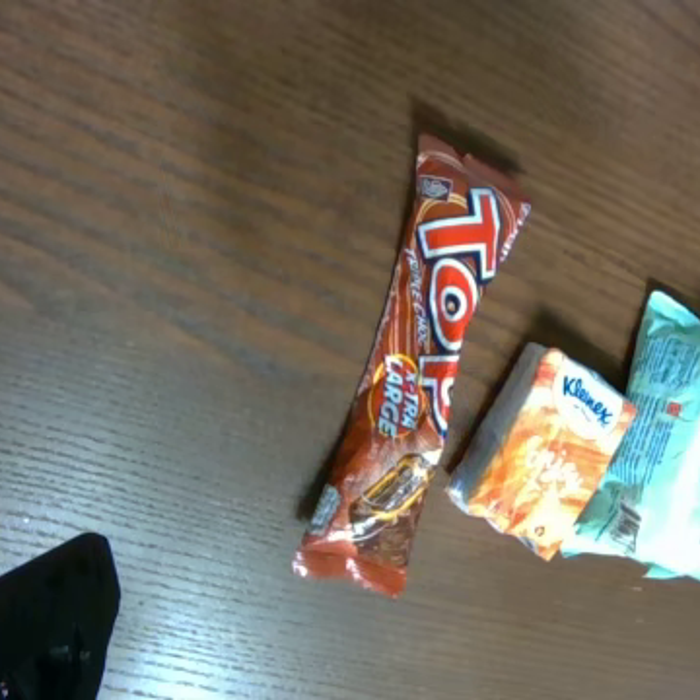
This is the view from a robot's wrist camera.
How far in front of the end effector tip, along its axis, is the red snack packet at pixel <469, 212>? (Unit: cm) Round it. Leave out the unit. 15
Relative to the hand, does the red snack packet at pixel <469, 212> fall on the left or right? right
